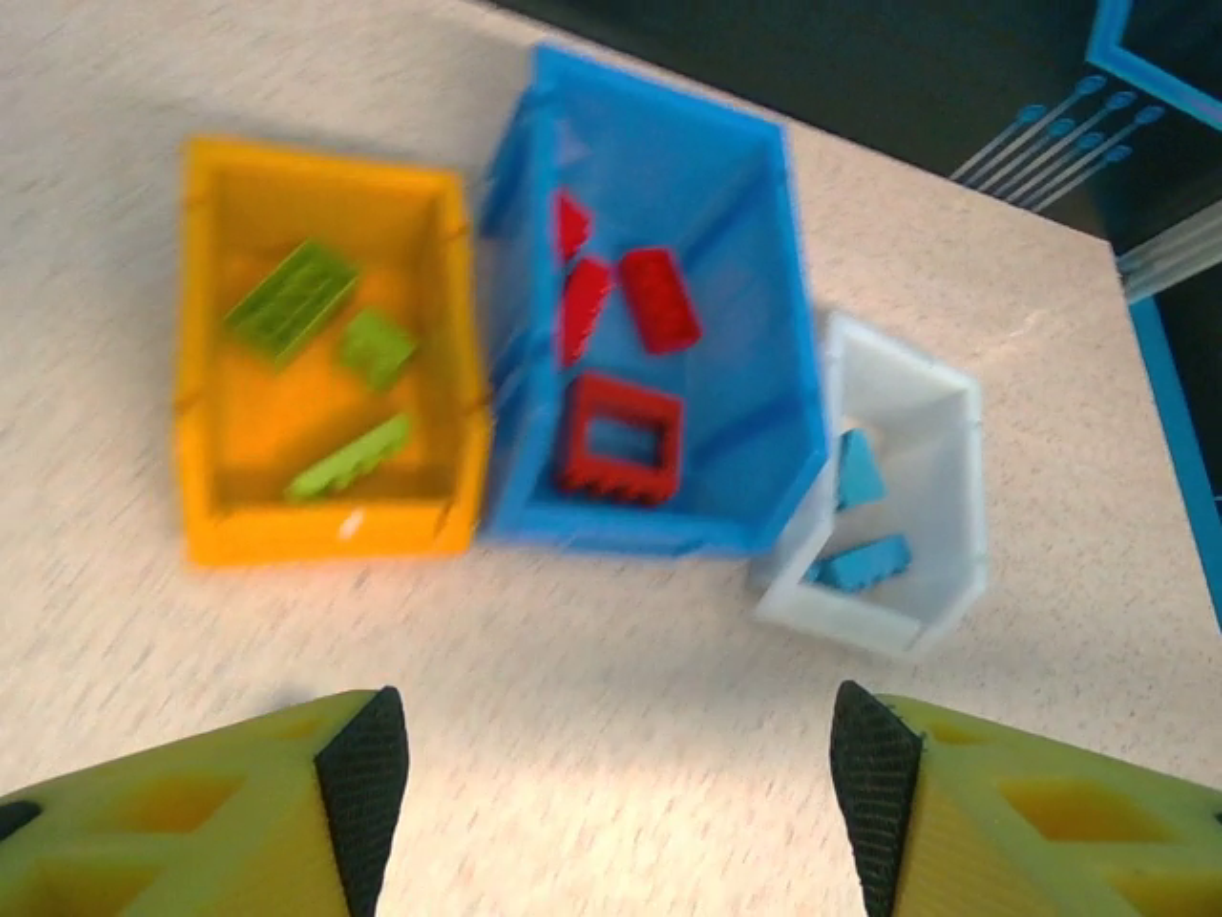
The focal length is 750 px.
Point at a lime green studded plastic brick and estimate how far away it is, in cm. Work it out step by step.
Location: (287, 310)
Edge pixels: (269, 275), (322, 328)
Apparent size = √((322 − 269)² + (328 − 275)²) = 75 px
Physical size ≈ 3.8 cm
Depth = focal length × physical size / apparent size = 750 × 3.8 / 75 = 38.0 cm
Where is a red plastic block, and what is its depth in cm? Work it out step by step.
Location: (652, 277)
Edge pixels: (640, 250), (677, 350)
Apparent size = √((677 − 640)² + (350 − 250)²) = 107 px
Physical size ≈ 6.7 cm
Depth = focal length × physical size / apparent size = 750 × 6.7 / 107 = 47.0 cm
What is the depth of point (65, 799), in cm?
6.3
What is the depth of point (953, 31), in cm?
54.4
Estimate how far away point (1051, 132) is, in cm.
63.5
